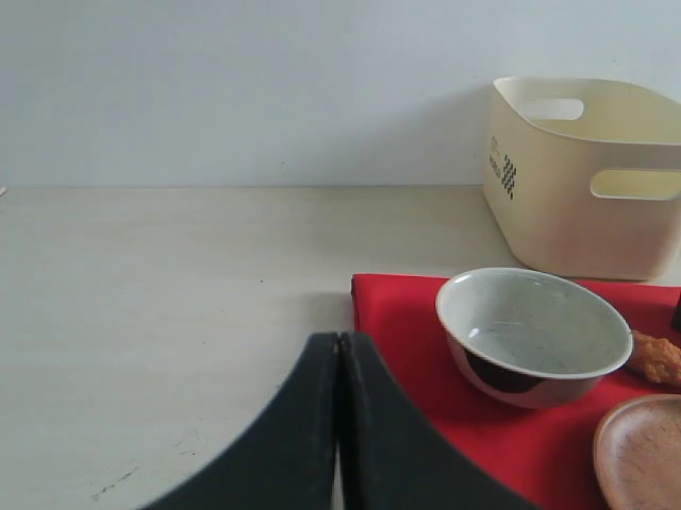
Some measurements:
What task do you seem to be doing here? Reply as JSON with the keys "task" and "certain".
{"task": "possibly a pick-and-place task with the items on the table, though nothing is visibly held yet", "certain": false}
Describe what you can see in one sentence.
My dark gripper points over a pale, mostly empty table, with a whitish bowl, a brown dish and a lumpy brown item on a red cloth to the right, and a cream basket with cut-out handles behind them.
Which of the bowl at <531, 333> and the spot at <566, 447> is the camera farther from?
the bowl at <531, 333>
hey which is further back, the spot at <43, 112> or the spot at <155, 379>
the spot at <43, 112>
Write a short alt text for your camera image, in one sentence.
A dark gripper above a pale table with a bowl, a brown dish and a cream basket on the right.
